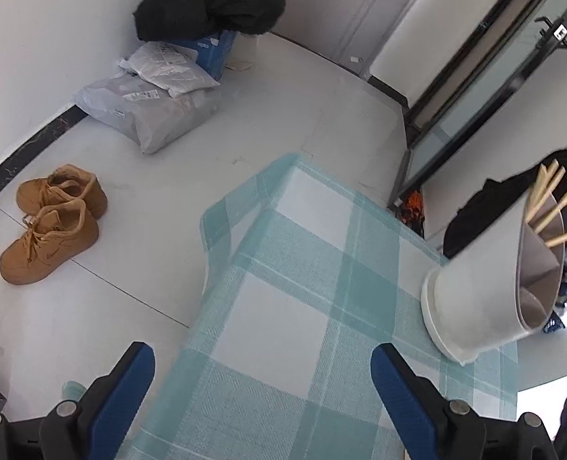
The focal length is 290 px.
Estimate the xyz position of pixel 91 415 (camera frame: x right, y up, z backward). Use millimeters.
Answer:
(-50, -48, -53)

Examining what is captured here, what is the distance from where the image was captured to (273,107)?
120.4cm

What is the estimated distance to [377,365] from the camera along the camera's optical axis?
0.327 feet

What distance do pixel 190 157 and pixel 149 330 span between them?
0.528m

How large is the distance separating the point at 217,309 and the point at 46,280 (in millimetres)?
557

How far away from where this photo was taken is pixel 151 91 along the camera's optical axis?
2.551 ft

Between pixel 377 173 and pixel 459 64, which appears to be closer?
pixel 377 173

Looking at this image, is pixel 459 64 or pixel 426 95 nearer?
pixel 459 64

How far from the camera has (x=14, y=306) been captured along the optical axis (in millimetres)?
415

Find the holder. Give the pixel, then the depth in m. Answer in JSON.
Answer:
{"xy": [477, 298], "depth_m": 0.215}

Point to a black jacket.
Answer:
(210,8)

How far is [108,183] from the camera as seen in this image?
68.1 cm

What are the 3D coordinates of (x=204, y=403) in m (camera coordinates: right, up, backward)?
(-0.047, -0.104, -0.150)

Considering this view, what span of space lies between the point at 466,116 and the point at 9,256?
155.2cm

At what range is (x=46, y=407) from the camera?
34.6cm

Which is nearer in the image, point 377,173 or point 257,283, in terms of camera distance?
point 257,283

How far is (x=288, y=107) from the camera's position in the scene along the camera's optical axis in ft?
4.138

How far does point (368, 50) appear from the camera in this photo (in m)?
1.900

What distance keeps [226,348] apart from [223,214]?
273 millimetres
